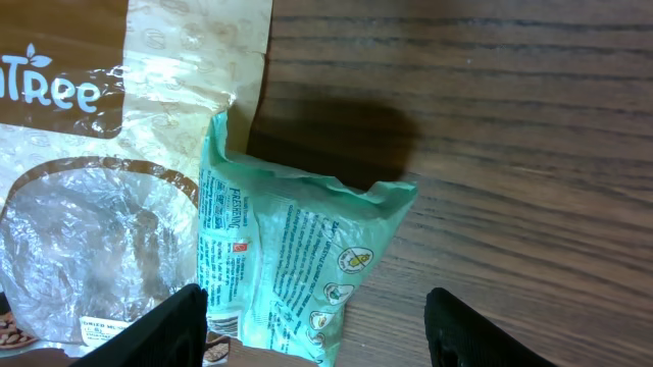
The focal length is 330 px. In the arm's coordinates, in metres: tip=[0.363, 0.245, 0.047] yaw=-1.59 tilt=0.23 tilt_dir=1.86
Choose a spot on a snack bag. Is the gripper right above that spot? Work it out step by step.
Snack bag: at (123, 69)
Going straight down, the gripper lands at: (333, 267)
Gap right in the image ~ -0.076 m
Gap up in the image ~ 0.057 m
Image right, in the arm's axes = (cos(yaw), sin(yaw)) = (cos(-1.59), sin(-1.59)) = (-0.019, -1.000)
Image up, in the arm's axes = (-sin(yaw), cos(yaw)) = (1.000, -0.019)
Move = gap right * image right + gap up * image up = -0.076 * (-0.019, -1.000) + 0.057 * (1.000, -0.019) = (0.058, 0.075) m
Target = tip + move = (0.363, 0.245) + (0.058, 0.075) = (0.421, 0.320) m
Length of the move = sqrt(0.058**2 + 0.075**2) = 0.095 m
Lined up (within 0.02 m)? 0.095 >= 0.02, so no
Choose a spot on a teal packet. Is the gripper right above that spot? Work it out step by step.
Teal packet: at (298, 232)
Going straight down, the gripper lands at: (333, 267)
Gap right in the image ~ -0.011 m
Gap up in the image ~ 0.013 m
Image right, in the arm's axes = (cos(yaw), sin(yaw)) = (cos(-1.59), sin(-1.59)) = (-0.019, -1.000)
Image up, in the arm's axes = (-sin(yaw), cos(yaw)) = (1.000, -0.019)
Move = gap right * image right + gap up * image up = -0.011 * (-0.019, -1.000) + 0.013 * (1.000, -0.019) = (0.013, 0.011) m
Target = tip + move = (0.363, 0.245) + (0.013, 0.011) = (0.376, 0.256) m
Length of the move = sqrt(0.013**2 + 0.011**2) = 0.017 m
Lined up (within 0.02 m)? 0.017 < 0.02, so yes
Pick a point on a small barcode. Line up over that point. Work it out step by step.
Small barcode: at (222, 326)
Going straight down, the gripper lands at: (333, 267)
Gap right in the image ~ -0.045 m
Gap up in the image ~ -0.041 m
Image right, in the arm's axes = (cos(yaw), sin(yaw)) = (cos(-1.59), sin(-1.59)) = (-0.019, -1.000)
Image up, in the arm's axes = (-sin(yaw), cos(yaw)) = (1.000, -0.019)
Move = gap right * image right + gap up * image up = -0.045 * (-0.019, -1.000) + (-0.041) * (1.000, -0.019) = (-0.040, 0.046) m
Target = tip + move = (0.363, 0.245) + (-0.040, 0.046) = (0.323, 0.291) m
Length of the move = sqrt((-0.040)**2 + 0.046**2) = 0.061 m
Lined up before the move (within 0.02 m)? 0.061 >= 0.02, so no
